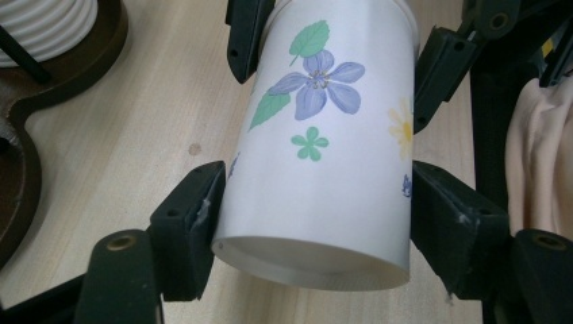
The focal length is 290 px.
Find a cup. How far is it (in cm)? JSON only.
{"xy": [312, 231], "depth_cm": 5.7}
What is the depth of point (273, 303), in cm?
12.8
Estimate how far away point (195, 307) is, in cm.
12.4
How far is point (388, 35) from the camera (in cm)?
7.9
